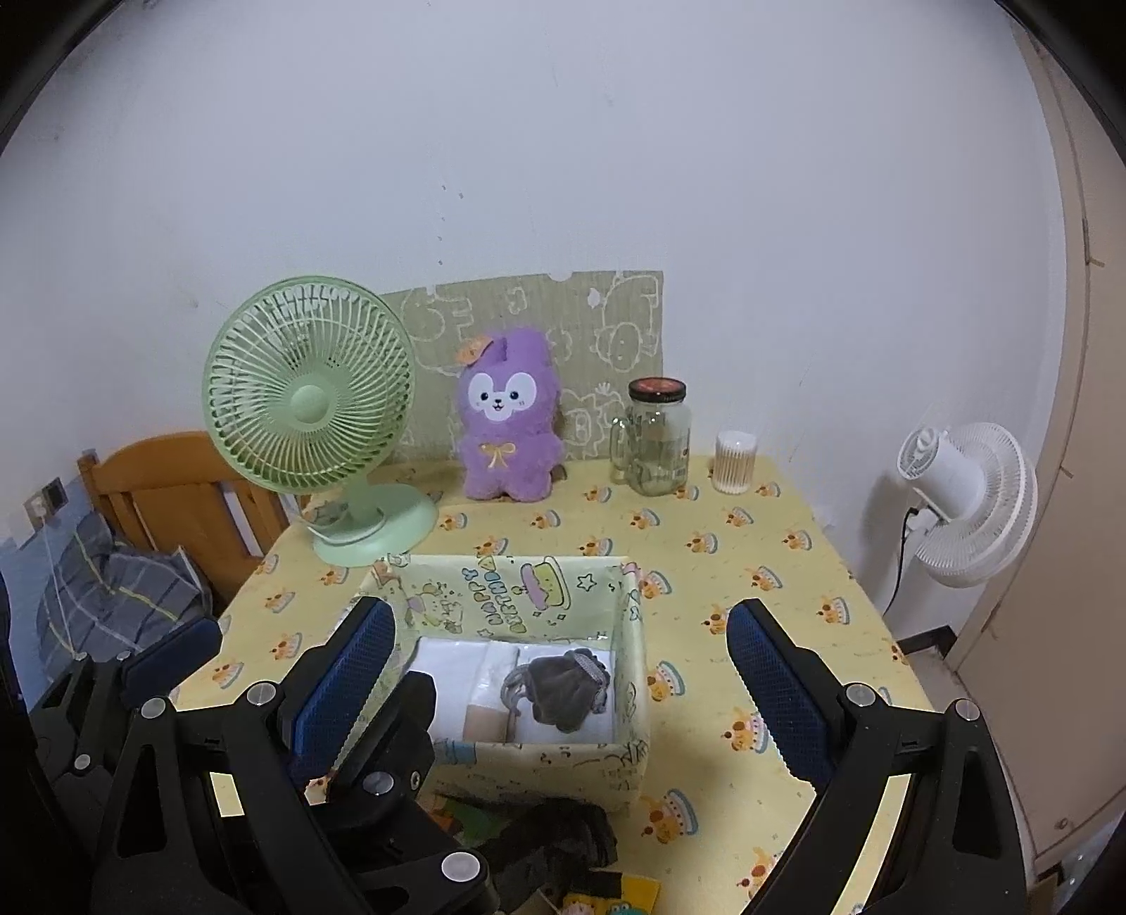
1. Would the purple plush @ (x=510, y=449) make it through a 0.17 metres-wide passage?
yes
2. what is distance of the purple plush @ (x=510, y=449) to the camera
roughly 0.536 metres
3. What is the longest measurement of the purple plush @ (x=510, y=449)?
roughly 0.225 metres
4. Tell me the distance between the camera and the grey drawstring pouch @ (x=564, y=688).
roughly 0.265 metres
